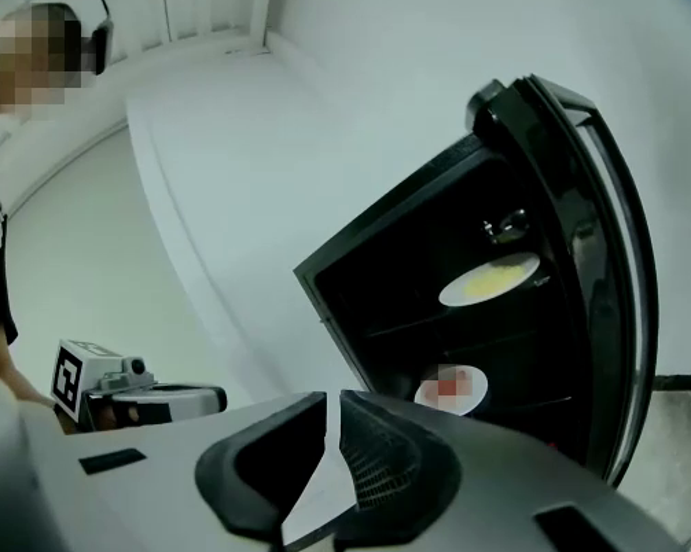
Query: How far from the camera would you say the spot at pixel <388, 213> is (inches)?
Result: 9.9 inches.
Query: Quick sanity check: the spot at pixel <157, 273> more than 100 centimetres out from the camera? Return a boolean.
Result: False
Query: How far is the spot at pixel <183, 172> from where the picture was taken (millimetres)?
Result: Estimated at 708 millimetres.
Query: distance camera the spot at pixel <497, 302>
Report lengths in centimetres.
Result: The depth is 43.5 centimetres.
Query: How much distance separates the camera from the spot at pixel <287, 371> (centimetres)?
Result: That's 69.9 centimetres.
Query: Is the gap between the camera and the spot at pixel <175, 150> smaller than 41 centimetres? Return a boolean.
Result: False
